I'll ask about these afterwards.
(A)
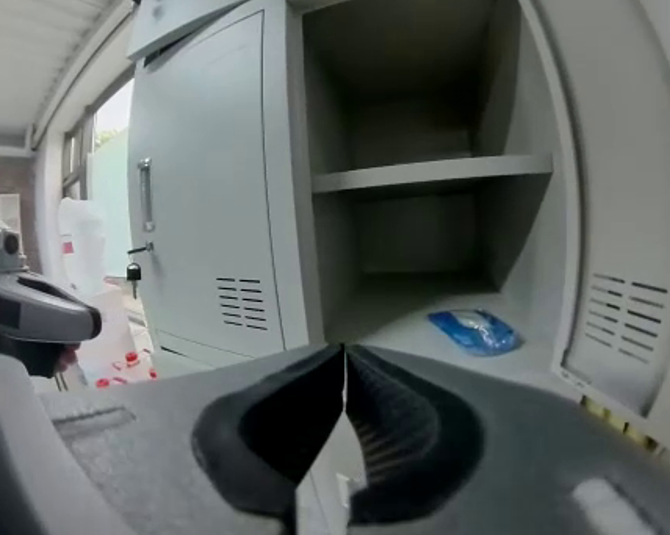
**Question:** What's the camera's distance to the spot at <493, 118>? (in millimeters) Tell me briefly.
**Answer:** 310 mm, roughly.

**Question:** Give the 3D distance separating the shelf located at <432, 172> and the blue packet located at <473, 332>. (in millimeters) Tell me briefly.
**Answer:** 186 mm

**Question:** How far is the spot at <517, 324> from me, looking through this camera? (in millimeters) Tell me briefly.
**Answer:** The camera is 280 mm from the spot at <517, 324>.

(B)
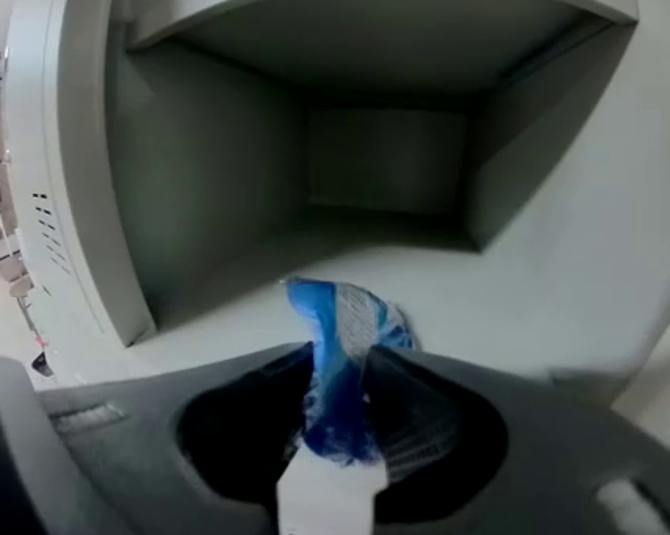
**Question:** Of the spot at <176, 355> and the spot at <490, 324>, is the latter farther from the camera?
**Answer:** Yes.

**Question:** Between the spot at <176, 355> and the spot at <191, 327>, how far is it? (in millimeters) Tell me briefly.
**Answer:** ~27 mm

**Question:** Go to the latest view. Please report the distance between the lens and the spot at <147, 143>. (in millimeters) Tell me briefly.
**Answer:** Estimated at 134 mm.

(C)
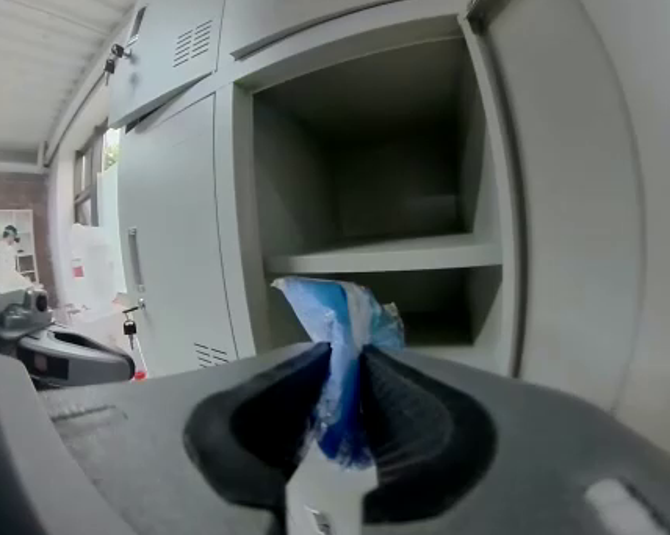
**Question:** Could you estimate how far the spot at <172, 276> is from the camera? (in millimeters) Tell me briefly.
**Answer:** It's 298 mm away.

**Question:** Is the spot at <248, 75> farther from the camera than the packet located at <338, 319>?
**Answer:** Yes.

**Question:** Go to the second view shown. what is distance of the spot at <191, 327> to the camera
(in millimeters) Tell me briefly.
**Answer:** About 156 mm.

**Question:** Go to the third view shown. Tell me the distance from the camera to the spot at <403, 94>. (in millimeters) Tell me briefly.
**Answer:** About 299 mm from the camera.

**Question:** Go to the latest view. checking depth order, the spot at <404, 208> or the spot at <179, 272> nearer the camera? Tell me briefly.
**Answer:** The spot at <179, 272>, I think.

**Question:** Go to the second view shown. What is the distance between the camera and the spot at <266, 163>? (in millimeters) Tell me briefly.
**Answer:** The camera is 306 mm from the spot at <266, 163>.

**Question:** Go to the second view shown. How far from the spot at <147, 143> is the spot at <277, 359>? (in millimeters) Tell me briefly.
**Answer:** Looks like 178 mm.

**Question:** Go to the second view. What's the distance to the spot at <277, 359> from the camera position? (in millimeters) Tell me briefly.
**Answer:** The camera is 87 mm from the spot at <277, 359>.

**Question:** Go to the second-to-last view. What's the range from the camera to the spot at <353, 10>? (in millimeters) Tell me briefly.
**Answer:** Looks like 99 mm.

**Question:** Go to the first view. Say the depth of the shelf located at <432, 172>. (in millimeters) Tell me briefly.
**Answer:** It's about 220 mm away.

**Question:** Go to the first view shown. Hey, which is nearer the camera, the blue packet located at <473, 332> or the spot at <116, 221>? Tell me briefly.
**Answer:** That would be the blue packet located at <473, 332>.

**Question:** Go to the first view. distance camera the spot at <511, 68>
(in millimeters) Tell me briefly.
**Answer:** I'd estimate 199 mm.

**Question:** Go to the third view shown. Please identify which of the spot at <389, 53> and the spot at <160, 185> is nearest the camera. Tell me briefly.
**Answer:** I'd say the spot at <389, 53>.

